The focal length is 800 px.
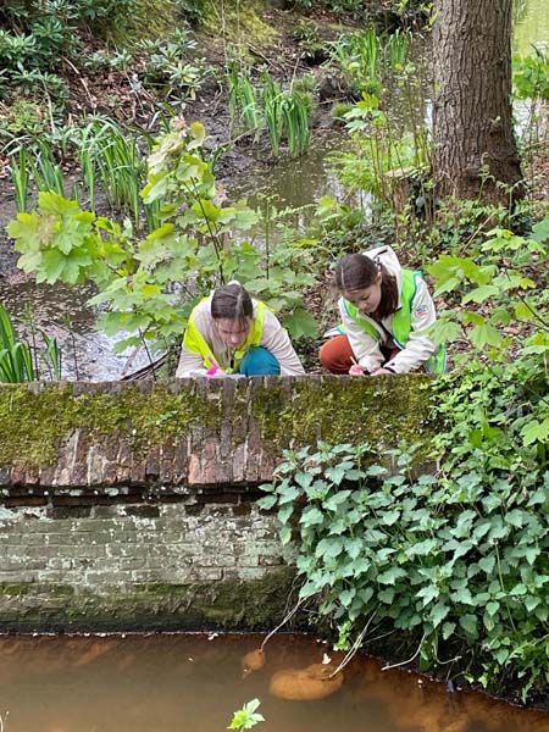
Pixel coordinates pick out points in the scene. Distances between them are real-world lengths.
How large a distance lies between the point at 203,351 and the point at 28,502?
0.99 m

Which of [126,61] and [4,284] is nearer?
[4,284]

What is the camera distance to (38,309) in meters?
5.60

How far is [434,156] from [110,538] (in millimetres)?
3036

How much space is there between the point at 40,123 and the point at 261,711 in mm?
6555

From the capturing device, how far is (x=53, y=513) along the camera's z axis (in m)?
3.05

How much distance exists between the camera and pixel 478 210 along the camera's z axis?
4391 millimetres

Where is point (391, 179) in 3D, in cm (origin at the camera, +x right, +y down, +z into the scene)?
(75, -120, 519)

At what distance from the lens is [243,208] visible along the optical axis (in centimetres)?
383

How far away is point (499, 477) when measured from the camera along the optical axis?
2.70m

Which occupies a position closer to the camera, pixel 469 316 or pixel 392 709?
pixel 469 316

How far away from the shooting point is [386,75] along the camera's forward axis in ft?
30.1

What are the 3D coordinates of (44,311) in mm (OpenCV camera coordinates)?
(-1590, -375, 5566)

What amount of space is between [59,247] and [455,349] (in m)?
1.94

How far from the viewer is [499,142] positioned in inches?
182

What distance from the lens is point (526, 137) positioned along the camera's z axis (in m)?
6.32

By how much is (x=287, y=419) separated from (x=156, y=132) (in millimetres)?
6221

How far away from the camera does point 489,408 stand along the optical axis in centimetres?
285

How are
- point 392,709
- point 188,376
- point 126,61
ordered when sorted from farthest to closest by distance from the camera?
point 126,61 → point 188,376 → point 392,709

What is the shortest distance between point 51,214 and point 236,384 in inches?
41.7

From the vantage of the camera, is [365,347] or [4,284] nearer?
[365,347]

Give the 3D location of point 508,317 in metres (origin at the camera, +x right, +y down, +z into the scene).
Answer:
(0.73, -0.15, 2.53)

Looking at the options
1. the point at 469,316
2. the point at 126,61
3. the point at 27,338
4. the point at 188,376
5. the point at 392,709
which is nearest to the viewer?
the point at 469,316
